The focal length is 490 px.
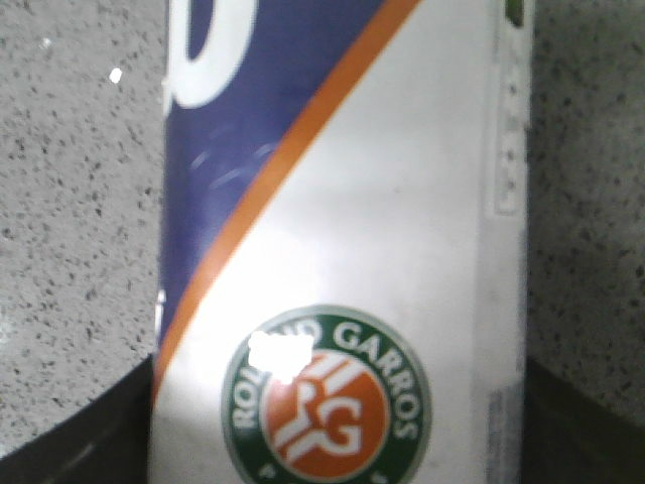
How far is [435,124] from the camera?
0.234ft

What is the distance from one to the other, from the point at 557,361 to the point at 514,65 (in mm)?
96

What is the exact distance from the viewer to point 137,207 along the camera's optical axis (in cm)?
16.3

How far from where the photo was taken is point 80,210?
0.546ft

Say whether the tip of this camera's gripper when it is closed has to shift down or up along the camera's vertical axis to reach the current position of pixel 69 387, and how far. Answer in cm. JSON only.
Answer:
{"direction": "down", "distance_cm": 2.0}

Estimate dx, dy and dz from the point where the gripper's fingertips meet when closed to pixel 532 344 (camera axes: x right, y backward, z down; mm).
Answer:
(57, -24, 0)

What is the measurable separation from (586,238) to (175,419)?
0.382ft

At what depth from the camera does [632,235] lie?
0.136m

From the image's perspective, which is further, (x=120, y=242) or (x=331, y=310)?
(x=120, y=242)

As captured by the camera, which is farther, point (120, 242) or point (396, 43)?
point (120, 242)

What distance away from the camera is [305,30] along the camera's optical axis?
0.071 metres

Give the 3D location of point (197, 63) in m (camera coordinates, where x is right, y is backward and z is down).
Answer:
(-0.018, -0.075, -0.025)

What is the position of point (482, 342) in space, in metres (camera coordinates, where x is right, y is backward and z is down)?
(0.024, -0.075, 0.017)

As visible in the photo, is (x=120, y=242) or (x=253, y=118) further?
(x=120, y=242)

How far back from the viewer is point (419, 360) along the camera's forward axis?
72 mm

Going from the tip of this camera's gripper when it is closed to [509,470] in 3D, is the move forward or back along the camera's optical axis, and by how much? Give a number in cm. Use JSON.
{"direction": "back", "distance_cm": 3.3}

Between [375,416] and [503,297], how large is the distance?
1.05 inches

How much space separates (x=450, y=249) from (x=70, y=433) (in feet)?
0.207

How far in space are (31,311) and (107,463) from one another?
11.9 cm

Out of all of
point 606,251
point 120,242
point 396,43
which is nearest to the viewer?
point 396,43

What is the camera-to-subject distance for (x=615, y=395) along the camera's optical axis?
0.449ft

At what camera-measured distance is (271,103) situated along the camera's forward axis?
7.2cm

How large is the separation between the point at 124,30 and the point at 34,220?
0.070 metres

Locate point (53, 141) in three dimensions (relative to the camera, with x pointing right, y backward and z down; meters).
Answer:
(-0.089, -0.168, -0.030)

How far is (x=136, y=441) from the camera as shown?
3.23 inches

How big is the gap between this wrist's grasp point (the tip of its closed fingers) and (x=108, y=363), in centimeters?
8.7

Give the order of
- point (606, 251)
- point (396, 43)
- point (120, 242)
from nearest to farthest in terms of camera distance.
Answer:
1. point (396, 43)
2. point (606, 251)
3. point (120, 242)
